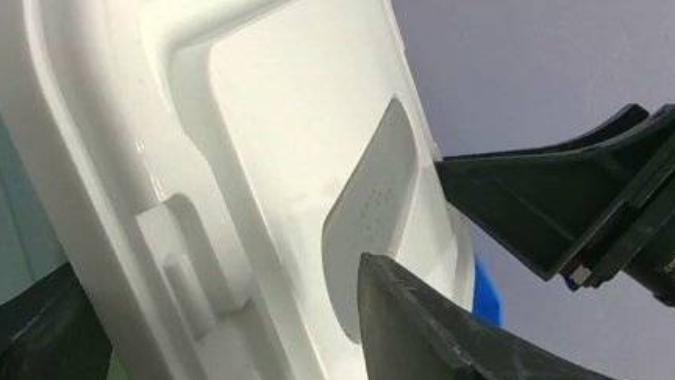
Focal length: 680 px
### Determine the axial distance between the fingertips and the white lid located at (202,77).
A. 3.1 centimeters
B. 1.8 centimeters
B

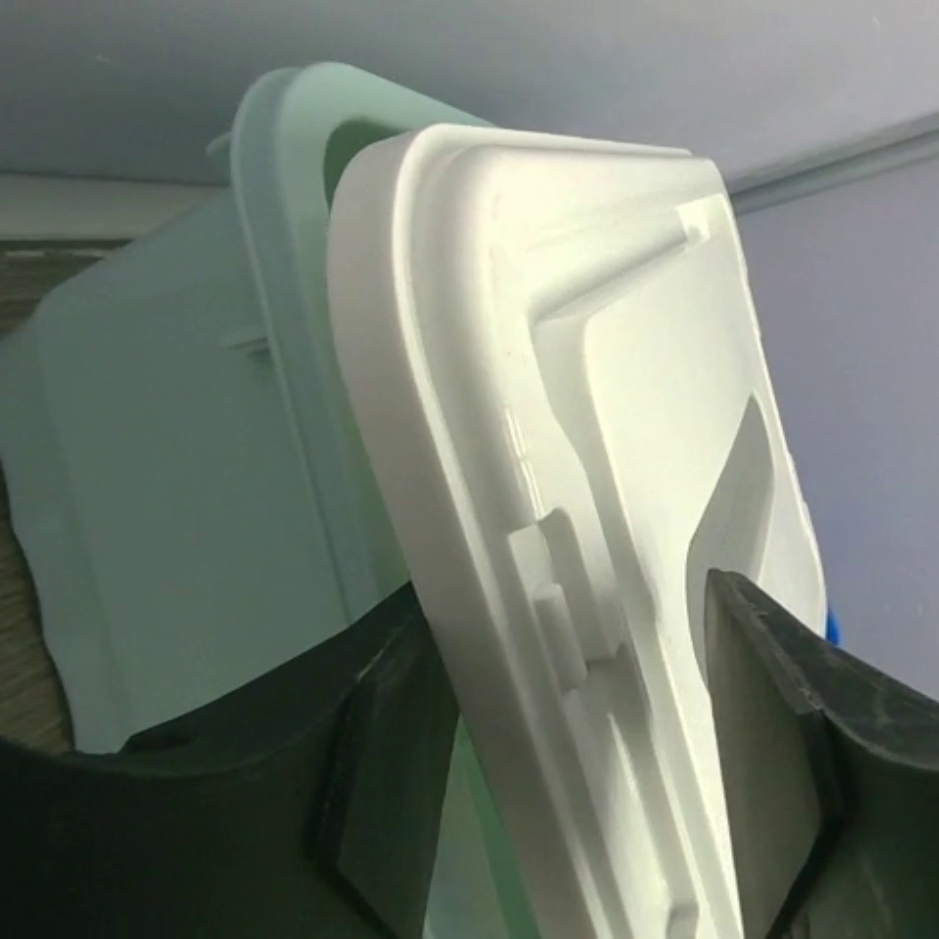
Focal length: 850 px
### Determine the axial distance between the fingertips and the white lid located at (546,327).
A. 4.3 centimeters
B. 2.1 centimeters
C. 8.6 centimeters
B

